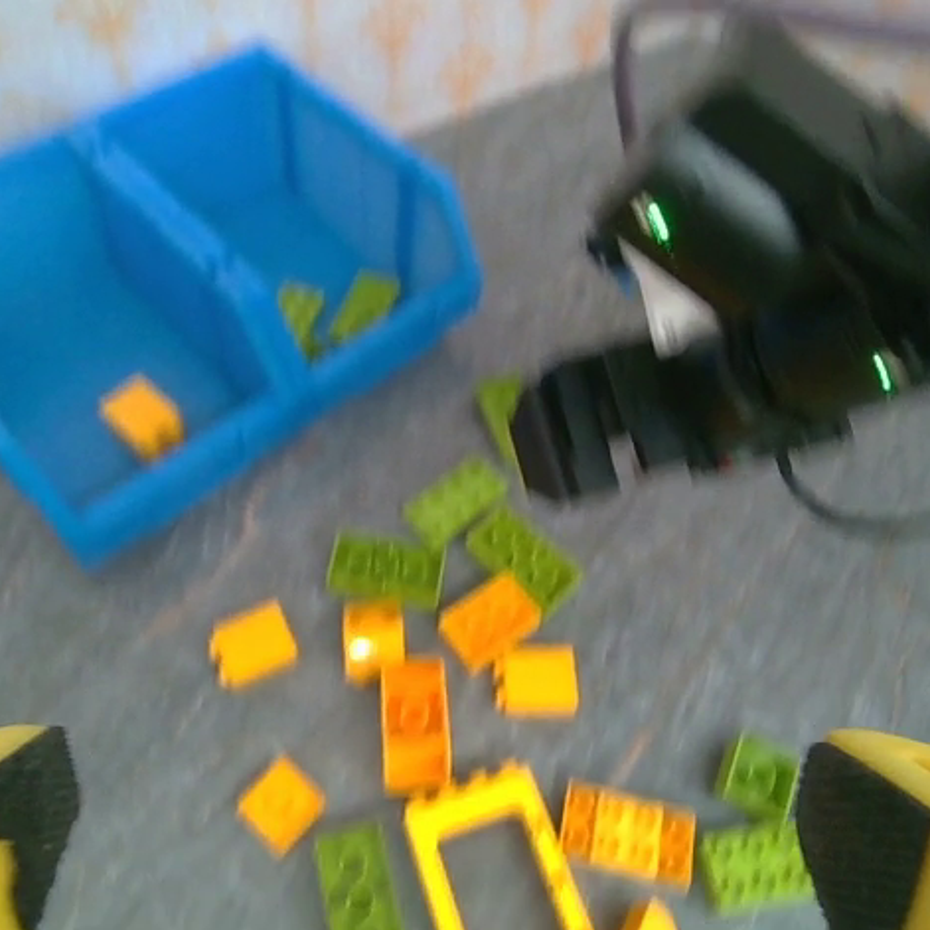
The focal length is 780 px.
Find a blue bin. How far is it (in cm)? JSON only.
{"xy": [160, 504], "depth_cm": 43.9}
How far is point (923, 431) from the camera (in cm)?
53.7
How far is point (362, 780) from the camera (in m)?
0.401
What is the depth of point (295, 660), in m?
0.432
